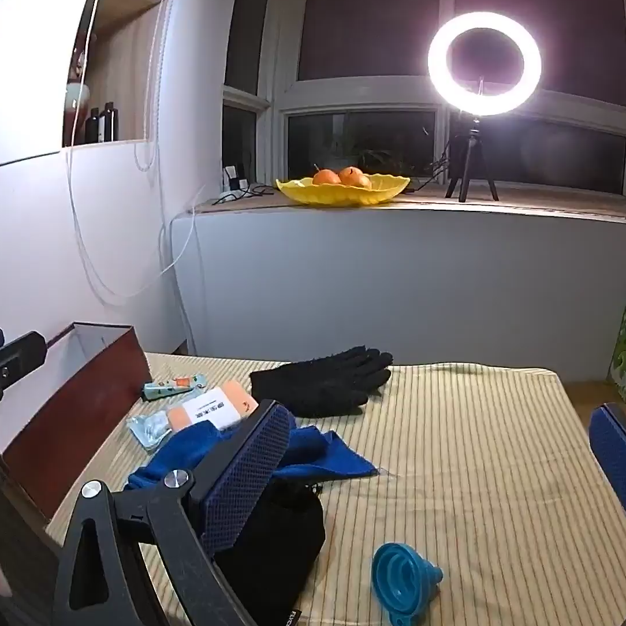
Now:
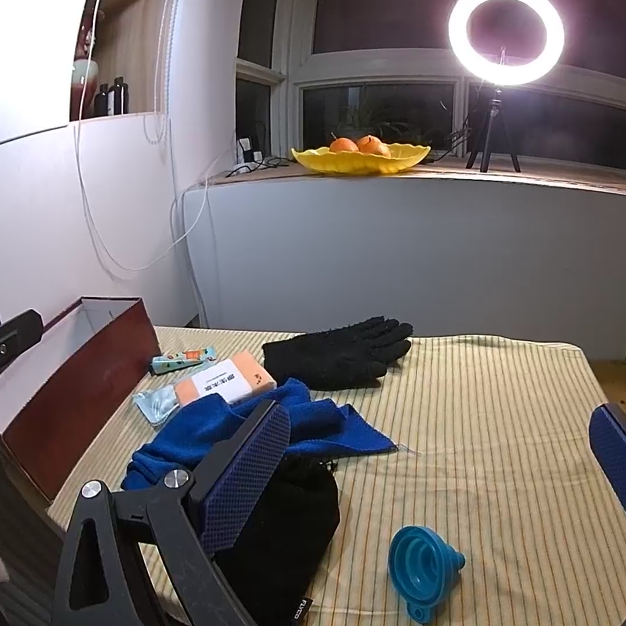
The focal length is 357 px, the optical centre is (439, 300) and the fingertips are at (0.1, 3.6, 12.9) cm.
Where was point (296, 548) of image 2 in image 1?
[286, 564]
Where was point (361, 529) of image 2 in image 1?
[345, 547]
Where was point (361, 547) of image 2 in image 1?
[345, 563]
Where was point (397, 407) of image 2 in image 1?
[378, 434]
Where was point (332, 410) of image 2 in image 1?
[316, 436]
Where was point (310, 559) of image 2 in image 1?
[298, 576]
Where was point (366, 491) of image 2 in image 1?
[350, 511]
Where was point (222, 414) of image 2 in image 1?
[213, 440]
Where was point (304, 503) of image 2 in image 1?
[292, 522]
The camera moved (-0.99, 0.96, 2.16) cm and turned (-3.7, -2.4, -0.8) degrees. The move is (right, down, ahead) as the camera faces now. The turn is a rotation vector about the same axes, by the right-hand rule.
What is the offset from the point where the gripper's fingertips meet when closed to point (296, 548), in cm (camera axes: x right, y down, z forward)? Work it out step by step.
Match in image 1: (286, 564)
Lens distortion: too large to triangulate
Depth by eye ~ 20.0 cm
Right of the camera ~ -10.5 cm
Down from the camera ~ 18.3 cm
From the fingertips = (right, down, depth) - fingertips = (-10.5, 18.3, 20.0) - (0.1, 3.6, 12.9) = (-10.6, 14.7, 7.1) cm
Is that point where the fingertips would close? no
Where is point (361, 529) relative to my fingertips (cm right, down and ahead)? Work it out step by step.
Match in image 1: (345, 547)
Lens distortion: too large to triangulate
Depth by eye ~ 23.9 cm
Right of the camera ~ -6.2 cm
Down from the camera ~ 18.5 cm
From the fingertips = (right, down, depth) - fingertips = (-6.2, 18.5, 23.9) - (0.1, 3.6, 12.9) = (-6.3, 14.9, 11.0) cm
Is that point where the fingertips would close? no
